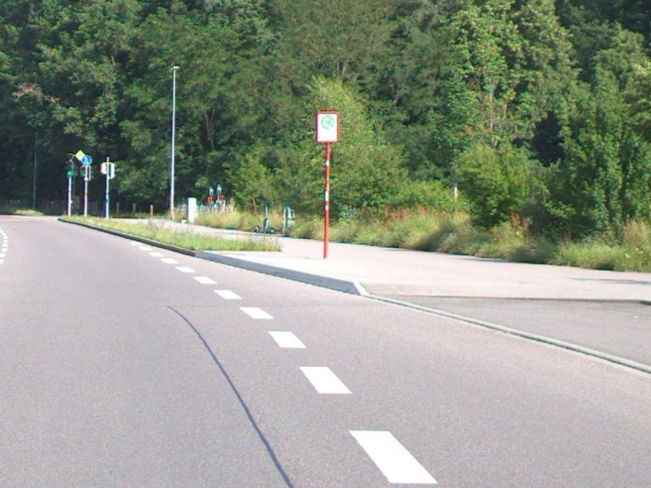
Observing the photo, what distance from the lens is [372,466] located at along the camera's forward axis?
14.1 metres

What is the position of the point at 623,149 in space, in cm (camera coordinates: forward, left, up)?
(6108, -696, 220)

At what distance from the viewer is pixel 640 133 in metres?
61.6

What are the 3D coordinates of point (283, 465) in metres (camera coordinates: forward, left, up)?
(14.04, 0.23, -1.19)

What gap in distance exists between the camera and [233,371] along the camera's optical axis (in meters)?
20.8

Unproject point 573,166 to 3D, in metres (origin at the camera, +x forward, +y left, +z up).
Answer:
(62.72, -5.95, 1.86)

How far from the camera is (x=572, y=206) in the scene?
63.3 m

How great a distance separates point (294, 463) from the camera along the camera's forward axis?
1414 cm

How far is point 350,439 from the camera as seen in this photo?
15503 millimetres

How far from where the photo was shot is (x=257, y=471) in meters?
13.9

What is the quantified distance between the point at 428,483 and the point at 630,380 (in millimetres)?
7444

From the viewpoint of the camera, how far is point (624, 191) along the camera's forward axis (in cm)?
6100

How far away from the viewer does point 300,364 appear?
71.5 feet
